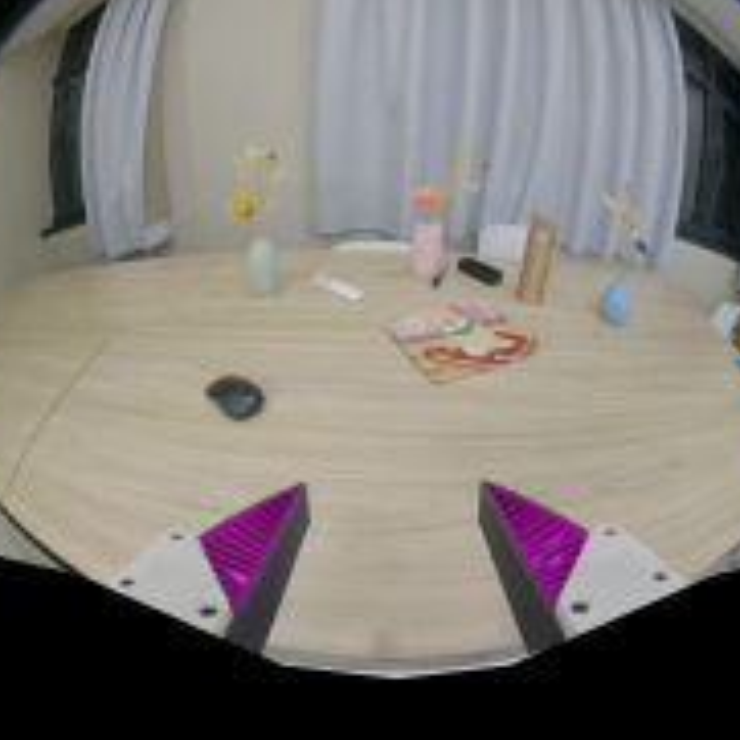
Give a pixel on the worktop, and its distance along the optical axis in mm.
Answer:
[145,451], 418 mm

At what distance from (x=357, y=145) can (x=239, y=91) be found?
555 mm

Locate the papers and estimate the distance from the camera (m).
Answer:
(455, 337), 0.646 m

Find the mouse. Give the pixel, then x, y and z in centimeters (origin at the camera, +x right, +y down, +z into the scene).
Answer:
(235, 398), at (-18.7, 4.1, 47.2)

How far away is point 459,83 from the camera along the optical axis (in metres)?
0.930

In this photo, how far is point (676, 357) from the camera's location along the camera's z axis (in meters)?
0.610

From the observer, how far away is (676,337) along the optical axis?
682 millimetres

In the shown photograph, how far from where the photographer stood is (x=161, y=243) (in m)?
1.393

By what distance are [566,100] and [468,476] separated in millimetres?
1447

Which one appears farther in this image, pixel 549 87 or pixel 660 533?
pixel 549 87

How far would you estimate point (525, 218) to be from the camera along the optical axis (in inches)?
50.43

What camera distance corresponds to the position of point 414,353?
603 millimetres

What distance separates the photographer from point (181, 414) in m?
0.480

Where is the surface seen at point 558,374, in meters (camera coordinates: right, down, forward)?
(0.327, 0.010, 0.566)

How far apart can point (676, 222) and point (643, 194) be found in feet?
0.987

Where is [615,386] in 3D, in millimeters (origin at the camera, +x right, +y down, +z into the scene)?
(439, 34, 535)

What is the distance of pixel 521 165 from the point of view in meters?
1.153

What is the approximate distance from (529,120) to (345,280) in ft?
3.335

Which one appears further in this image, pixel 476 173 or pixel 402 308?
pixel 476 173

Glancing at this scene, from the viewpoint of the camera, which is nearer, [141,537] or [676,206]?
[141,537]
